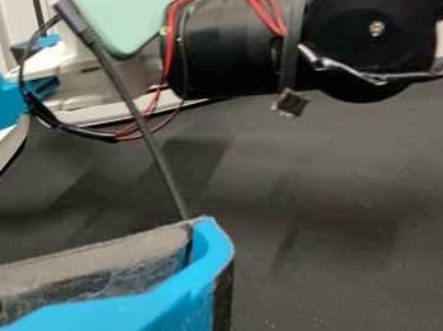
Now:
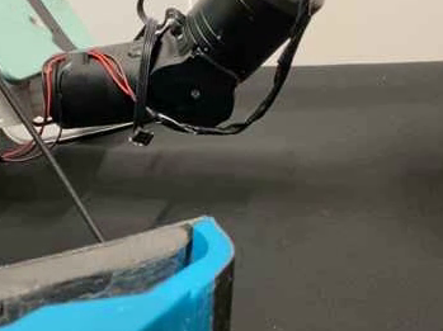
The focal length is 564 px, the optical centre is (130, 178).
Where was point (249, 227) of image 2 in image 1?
[287, 217]
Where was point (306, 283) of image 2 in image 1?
[349, 275]
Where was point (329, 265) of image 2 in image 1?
[373, 258]
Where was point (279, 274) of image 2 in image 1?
[320, 265]
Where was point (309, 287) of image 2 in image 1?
[352, 279]
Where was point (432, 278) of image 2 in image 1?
out of view
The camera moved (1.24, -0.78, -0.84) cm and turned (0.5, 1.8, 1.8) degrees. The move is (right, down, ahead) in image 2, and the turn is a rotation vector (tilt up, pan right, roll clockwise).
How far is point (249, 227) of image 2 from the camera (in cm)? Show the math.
Match in image 1: (287, 217)
Lens distortion: small
With the camera's turn undone = (287, 217) rotated by (-0.5, -1.8, -1.8) degrees = (269, 217)
Disparity in x = 269 − 249 = 20 px
Pixels from centre = 269 − 130 = 139 px
Depth = (focal length × move right − pixels from centre × move ahead) ÷ disparity = (564 × 1.24 − 139 × (-0.84)) ÷ 20 = (699.36 − (-116.76)) ÷ 20 = 816.12 ÷ 20 = 40.8 cm
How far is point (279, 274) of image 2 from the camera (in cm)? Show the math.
Match in image 1: (320, 265)
Lens distortion: small
With the camera's turn undone = (320, 265) rotated by (-0.5, -1.8, -1.8) degrees = (303, 263)
Disparity in x = 303 − 279 = 24 px
Pixels from centre = 303 − 130 = 173 px
Depth = (focal length × move right − pixels from centre × move ahead) ÷ disparity = (564 × 1.24 − 173 × (-0.84)) ÷ 24 = (699.36 − (-145.32)) ÷ 24 = 844.68 ÷ 24 = 35.2 cm
